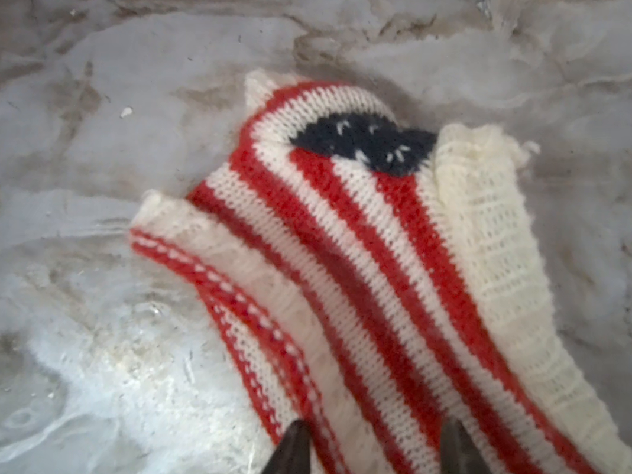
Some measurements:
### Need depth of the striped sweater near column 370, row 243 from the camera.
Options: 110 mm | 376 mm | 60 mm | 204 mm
110 mm

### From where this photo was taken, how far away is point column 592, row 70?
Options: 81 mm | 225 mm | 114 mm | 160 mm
114 mm

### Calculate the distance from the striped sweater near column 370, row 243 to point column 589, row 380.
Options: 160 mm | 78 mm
78 mm

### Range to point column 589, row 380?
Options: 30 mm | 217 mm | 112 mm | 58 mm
112 mm

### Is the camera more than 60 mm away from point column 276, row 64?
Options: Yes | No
Yes

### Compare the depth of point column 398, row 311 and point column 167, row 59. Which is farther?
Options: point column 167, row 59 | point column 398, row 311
point column 167, row 59

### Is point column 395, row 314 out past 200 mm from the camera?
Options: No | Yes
No

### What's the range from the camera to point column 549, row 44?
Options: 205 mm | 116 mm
116 mm

